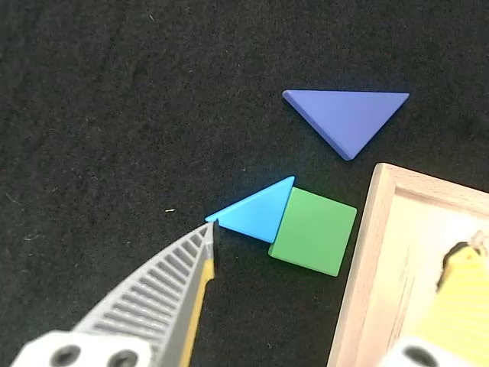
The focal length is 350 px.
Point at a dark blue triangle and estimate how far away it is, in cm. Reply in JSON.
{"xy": [348, 119], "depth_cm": 17.0}
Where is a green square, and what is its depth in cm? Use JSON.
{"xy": [313, 230], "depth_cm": 16.5}
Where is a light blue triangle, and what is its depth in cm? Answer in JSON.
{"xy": [257, 213], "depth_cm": 16.1}
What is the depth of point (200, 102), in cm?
16.7
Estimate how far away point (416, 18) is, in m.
0.184
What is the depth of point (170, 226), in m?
0.164
